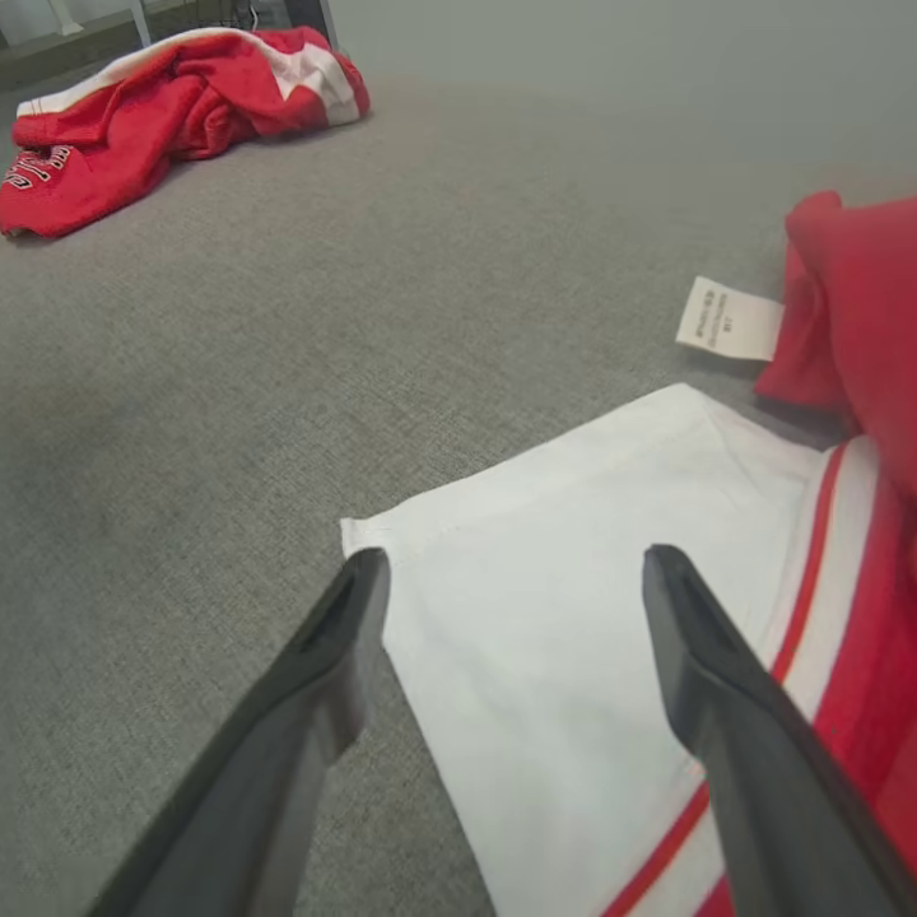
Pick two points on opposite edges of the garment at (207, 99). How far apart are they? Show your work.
Real size ≈ 20.7 cm
Edges: (4, 180), (331, 51)
Apparent size = √((331 − 4)² + (180 − 51)²) = 352 px
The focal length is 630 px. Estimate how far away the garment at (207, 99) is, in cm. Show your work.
Distance from the camera = focal length × real size / apparent size = 630 × 20.7 / 352 = 37.0 cm
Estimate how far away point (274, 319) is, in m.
0.255
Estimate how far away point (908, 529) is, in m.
0.139
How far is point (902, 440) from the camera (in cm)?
13.6
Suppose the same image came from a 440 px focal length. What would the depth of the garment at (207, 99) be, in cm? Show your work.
Distance from the camera = focal length × real size / apparent size = 440 × 20.7 / 352 = 25.9 cm
